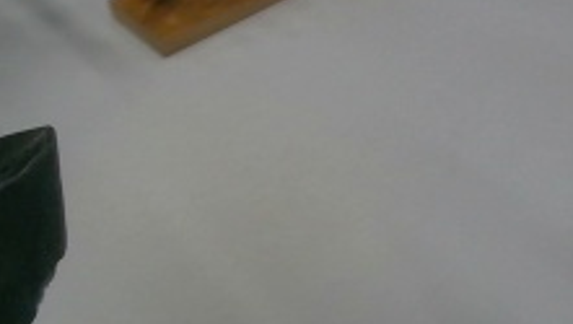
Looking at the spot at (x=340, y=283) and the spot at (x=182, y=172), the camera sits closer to the spot at (x=340, y=283).
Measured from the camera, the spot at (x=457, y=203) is twenty-seven centimetres away.
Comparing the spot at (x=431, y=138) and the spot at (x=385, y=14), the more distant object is the spot at (x=385, y=14).
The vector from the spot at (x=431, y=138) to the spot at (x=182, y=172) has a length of thirteen centimetres.
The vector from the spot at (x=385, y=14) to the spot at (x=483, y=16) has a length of seven centimetres.
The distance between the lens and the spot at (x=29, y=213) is eight centimetres.
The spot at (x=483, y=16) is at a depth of thirty-eight centimetres.
